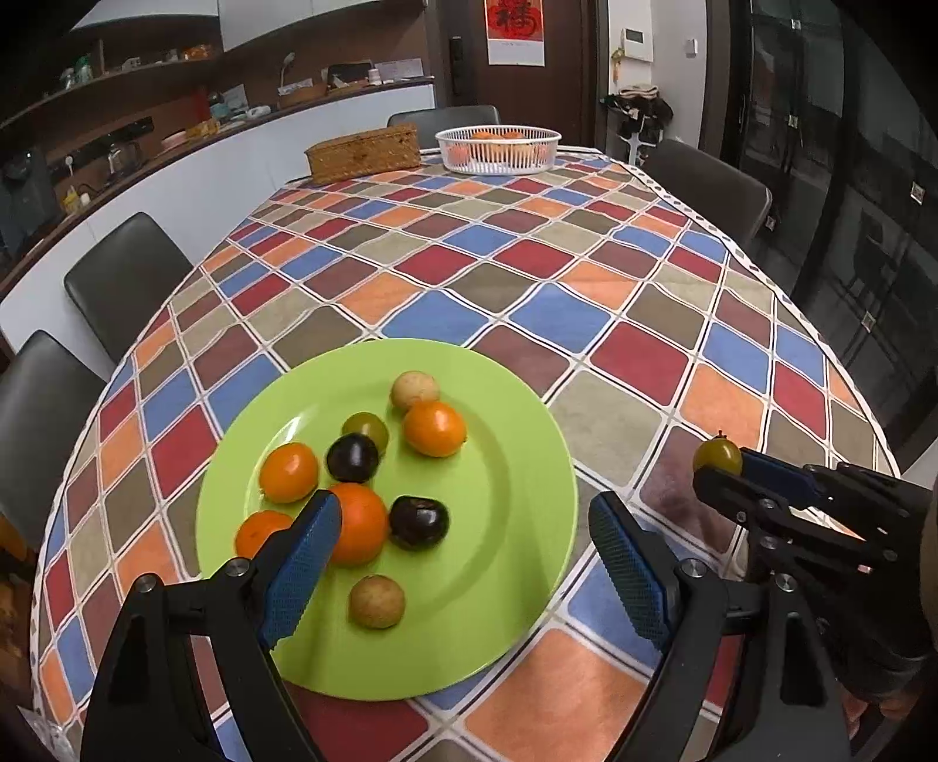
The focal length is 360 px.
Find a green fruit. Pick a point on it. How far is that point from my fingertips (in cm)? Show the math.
Where the fingertips would meet: pixel (464, 492), depth ≈ 13.1 cm
Green fruit: pixel (366, 424), depth ≈ 19.6 cm
Ahead = object depth − fingertip depth = 19.6 − 13.1 = 6.5 cm
Right of the fingertips ≈ -5.5 cm
Down from the fingertips ≈ -2.0 cm
Distance = √(ahead² + right² + down²) = √(6.5² + (-5.5)² + (-2.0)²) = 8.7 cm
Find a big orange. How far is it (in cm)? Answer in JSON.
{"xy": [363, 536], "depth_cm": 15.0}
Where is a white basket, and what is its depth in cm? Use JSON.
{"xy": [529, 155], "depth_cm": 55.2}
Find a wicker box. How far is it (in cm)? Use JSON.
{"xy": [386, 149], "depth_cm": 63.7}
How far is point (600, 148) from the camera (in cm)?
165.0
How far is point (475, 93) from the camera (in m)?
1.541
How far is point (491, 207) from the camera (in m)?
0.464
